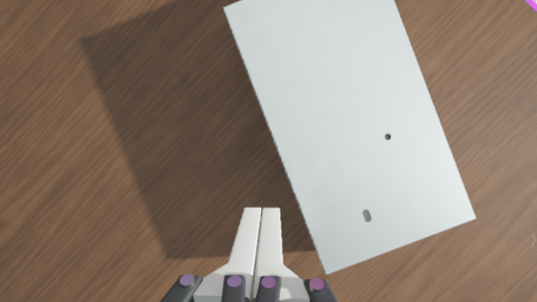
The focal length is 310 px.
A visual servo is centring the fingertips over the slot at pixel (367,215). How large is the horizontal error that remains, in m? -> 0.059 meters
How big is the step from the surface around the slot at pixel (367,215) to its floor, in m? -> 0.005 meters
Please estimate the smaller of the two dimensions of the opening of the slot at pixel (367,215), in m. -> 0.004 meters
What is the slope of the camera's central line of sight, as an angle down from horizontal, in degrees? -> 86°
